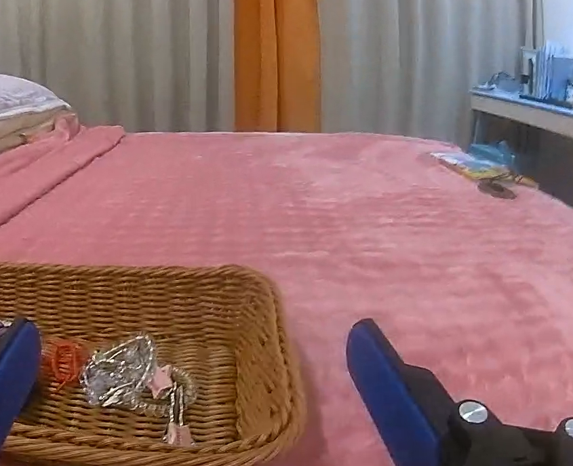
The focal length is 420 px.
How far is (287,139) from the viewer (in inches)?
51.34

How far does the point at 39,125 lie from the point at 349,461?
124.7 centimetres

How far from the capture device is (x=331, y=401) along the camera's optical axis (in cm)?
27.8

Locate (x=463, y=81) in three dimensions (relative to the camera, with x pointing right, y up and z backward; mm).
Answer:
(989, 783, -2010)

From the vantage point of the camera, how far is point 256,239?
1.763ft

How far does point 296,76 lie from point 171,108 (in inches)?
24.74

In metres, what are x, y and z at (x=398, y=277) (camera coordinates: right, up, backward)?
(0.127, -0.049, -0.457)

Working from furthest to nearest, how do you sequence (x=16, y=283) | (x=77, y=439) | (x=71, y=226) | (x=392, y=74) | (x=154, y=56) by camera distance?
(x=392, y=74) → (x=154, y=56) → (x=71, y=226) → (x=16, y=283) → (x=77, y=439)

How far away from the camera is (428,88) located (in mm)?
2014

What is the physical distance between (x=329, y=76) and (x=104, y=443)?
6.634 ft

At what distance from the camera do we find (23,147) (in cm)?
91.8

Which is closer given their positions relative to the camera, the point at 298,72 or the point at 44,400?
the point at 44,400

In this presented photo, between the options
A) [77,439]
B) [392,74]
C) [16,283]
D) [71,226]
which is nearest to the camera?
[77,439]

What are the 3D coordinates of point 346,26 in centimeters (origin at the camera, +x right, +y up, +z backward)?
(33.1, 99.0, -186.2)

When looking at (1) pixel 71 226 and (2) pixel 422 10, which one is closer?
(1) pixel 71 226

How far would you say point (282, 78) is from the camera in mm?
1916

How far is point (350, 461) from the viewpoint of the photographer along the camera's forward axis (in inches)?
8.99

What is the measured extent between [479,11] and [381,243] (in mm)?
2047

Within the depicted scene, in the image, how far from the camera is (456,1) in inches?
73.19

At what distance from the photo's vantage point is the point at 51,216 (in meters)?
0.573

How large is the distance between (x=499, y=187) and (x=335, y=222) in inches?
19.40

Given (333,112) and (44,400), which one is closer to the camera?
(44,400)

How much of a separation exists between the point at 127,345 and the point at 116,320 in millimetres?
49
